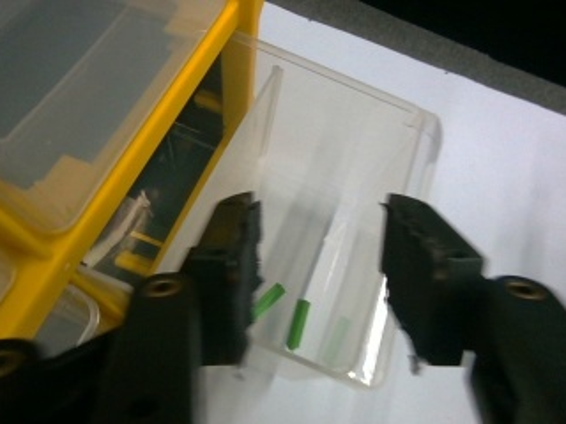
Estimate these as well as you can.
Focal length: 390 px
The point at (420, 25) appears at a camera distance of 1192 mm.
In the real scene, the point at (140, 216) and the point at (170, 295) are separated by 172 mm, point to point.
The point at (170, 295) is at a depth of 70 mm.
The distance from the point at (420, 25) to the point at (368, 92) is 1219 mm.
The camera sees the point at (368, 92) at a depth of 167 mm.
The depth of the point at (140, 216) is 230 mm.
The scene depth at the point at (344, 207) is 256 mm.
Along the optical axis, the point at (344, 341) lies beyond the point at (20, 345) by 158 mm.
